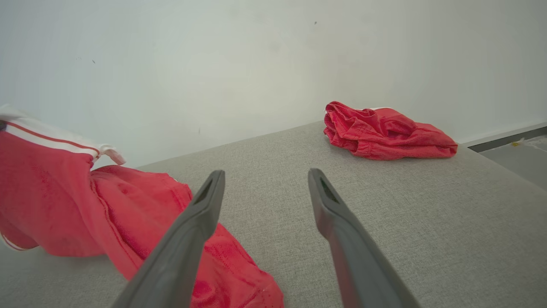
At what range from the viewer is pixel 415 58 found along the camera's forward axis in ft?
1.913

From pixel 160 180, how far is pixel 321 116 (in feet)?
1.614

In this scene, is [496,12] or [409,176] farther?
[496,12]

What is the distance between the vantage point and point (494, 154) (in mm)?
745

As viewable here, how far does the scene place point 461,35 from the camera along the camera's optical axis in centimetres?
56.3

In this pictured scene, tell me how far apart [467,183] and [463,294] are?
0.146m

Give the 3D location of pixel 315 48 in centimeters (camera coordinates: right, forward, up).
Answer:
(11.1, 55.3, 32.4)

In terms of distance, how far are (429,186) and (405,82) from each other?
1.646ft

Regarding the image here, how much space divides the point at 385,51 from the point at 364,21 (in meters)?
0.100

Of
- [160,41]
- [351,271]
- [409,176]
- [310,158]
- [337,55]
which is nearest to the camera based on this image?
[351,271]

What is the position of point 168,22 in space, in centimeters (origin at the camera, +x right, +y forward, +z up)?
(-25.4, 49.8, 35.9)

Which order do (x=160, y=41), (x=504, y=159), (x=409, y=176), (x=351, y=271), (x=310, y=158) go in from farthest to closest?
1. (x=504, y=159)
2. (x=160, y=41)
3. (x=310, y=158)
4. (x=409, y=176)
5. (x=351, y=271)

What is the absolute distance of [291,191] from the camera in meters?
0.281

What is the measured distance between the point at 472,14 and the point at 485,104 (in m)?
0.286

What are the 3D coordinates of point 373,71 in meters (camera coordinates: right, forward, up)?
(0.283, 0.590, 0.283)

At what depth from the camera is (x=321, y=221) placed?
0.090 meters

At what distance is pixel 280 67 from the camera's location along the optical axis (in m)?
0.567

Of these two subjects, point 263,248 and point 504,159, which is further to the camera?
point 504,159

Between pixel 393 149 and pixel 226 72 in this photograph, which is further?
pixel 226 72

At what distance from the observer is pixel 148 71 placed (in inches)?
21.33

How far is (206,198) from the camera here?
9.1 centimetres

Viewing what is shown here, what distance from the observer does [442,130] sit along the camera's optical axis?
0.690 meters

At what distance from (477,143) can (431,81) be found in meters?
0.316
